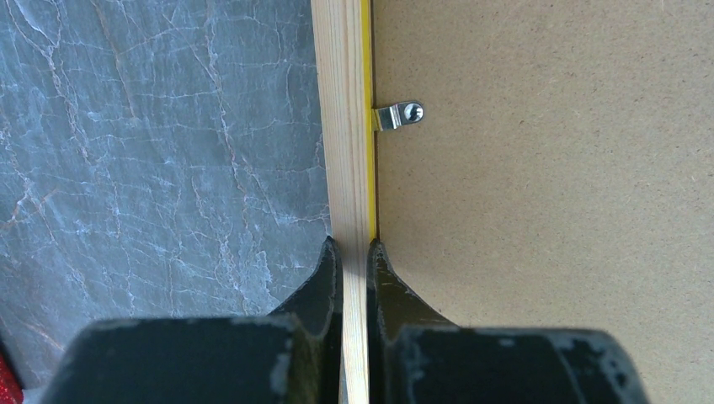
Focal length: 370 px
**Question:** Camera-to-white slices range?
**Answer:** not in this picture

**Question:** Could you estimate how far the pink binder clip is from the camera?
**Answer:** can't see any pink binder clip

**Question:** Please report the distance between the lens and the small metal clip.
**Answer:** 12 cm

